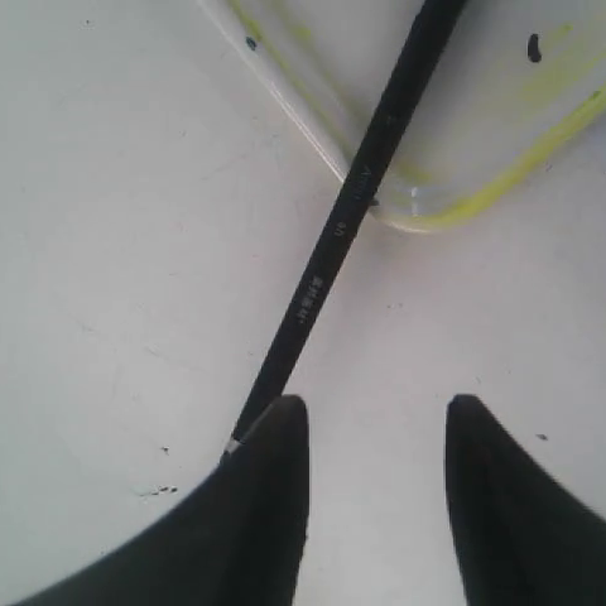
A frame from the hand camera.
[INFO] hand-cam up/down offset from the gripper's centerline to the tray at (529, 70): 62 mm up
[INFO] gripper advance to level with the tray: 143 mm
